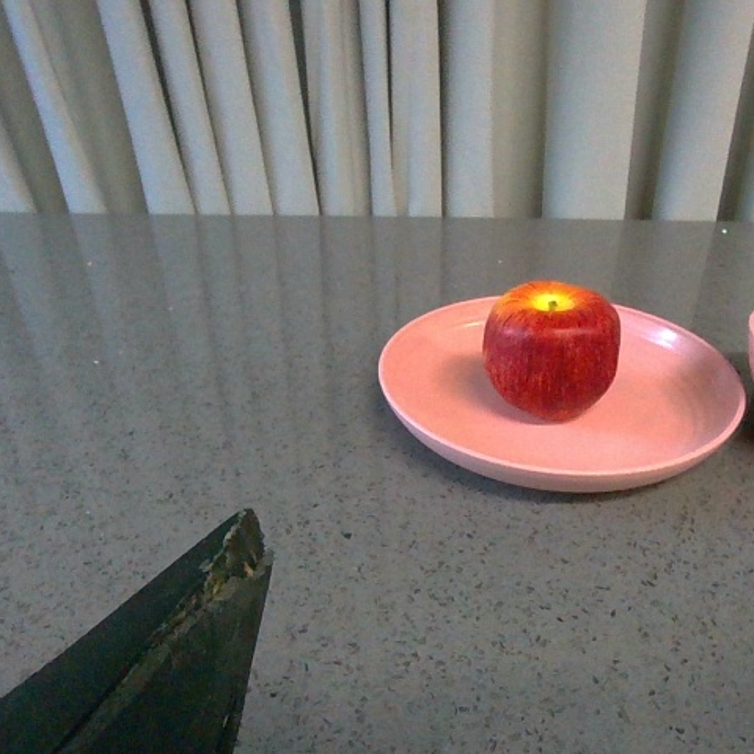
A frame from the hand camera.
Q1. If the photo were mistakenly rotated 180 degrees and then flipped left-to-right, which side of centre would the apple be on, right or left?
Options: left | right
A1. right

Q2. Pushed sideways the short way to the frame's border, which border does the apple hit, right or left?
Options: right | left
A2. right

